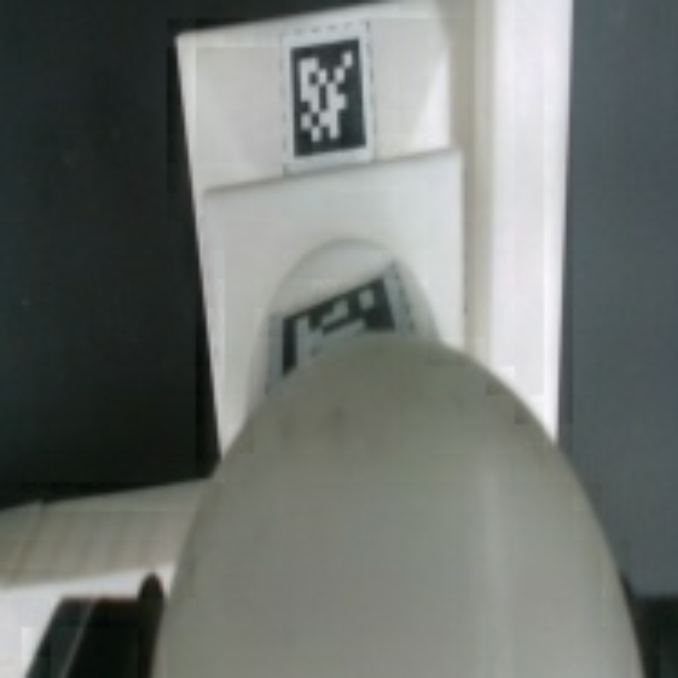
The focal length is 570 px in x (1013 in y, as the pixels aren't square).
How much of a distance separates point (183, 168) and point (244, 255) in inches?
2.71

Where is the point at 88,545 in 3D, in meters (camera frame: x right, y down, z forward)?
(-0.080, 0.037, 0.186)

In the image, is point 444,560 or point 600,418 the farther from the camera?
point 600,418

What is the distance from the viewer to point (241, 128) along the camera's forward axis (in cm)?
16.5

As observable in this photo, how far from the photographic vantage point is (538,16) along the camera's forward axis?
0.15 meters

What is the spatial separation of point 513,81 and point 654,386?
97 millimetres

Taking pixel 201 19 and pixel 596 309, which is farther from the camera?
pixel 596 309

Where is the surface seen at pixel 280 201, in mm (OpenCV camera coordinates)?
(-12, -17, 122)

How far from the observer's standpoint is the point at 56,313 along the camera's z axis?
0.19 metres

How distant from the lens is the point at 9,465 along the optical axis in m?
0.20

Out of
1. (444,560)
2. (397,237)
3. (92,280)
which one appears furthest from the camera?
(92,280)

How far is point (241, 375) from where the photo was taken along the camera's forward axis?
0.13m

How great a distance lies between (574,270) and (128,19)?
15.0cm

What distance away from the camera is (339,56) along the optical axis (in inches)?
6.42

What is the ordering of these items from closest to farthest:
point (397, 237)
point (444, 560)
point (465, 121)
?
point (444, 560) → point (397, 237) → point (465, 121)

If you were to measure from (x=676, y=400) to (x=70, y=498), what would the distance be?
0.707 feet

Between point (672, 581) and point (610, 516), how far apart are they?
1.25 inches

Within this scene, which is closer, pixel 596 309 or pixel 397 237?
pixel 397 237

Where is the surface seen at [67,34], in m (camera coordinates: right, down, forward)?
(-0.082, -0.052, 0.174)

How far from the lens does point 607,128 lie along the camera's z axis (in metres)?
0.18

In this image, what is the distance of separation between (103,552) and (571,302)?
0.529ft

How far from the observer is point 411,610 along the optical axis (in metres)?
0.06

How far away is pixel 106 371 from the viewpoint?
19.5cm
